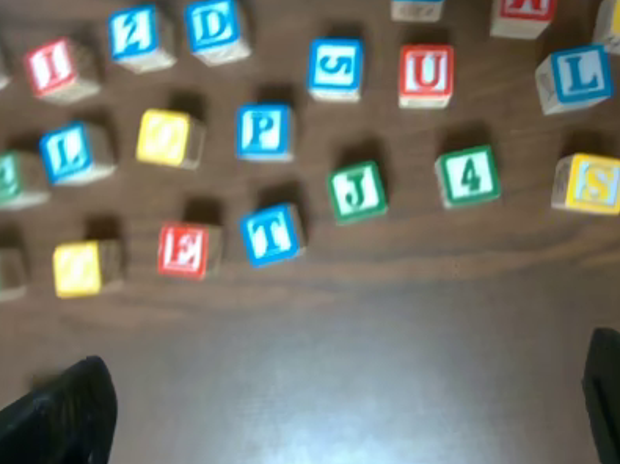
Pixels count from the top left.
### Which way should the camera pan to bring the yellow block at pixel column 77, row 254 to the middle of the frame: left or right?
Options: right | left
left

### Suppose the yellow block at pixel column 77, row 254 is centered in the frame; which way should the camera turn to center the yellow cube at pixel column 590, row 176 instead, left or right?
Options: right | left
right

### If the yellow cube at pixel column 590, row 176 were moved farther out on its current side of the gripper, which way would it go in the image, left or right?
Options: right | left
right

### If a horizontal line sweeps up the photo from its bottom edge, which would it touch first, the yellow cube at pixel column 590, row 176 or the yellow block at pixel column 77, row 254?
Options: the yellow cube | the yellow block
the yellow block

